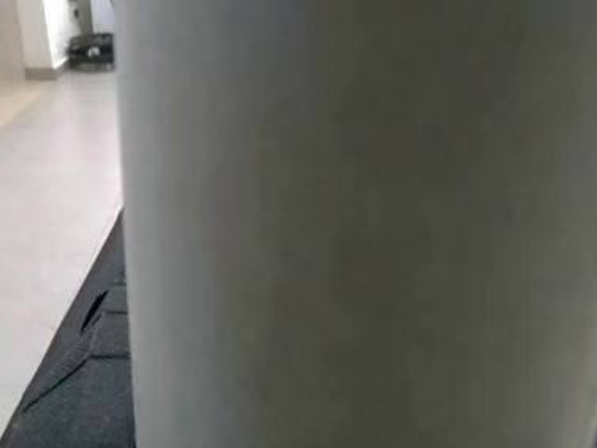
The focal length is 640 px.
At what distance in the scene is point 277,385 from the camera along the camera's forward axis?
54mm

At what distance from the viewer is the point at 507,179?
0.047m

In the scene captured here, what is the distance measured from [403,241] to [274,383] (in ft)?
0.054

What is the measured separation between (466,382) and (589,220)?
16 mm

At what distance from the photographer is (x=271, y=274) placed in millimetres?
50

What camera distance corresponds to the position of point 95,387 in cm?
6.9

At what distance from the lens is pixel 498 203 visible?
4.7 centimetres

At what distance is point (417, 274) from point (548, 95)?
0.61 inches

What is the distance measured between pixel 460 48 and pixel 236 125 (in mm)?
16

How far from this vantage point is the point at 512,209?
0.048 m

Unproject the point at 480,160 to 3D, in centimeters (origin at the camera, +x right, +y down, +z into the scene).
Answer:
(1.3, -0.5, 4.6)

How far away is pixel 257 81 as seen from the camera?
0.044m

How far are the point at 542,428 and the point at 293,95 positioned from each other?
3.7 cm

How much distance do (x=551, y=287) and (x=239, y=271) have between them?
0.024 metres

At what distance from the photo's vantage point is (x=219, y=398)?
0.056 meters

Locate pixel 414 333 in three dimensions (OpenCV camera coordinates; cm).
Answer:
(0.9, 0.8, 5.1)

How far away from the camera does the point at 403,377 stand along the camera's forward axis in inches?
2.09

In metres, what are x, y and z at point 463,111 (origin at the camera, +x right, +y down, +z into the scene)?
(0.011, -0.008, 0.044)
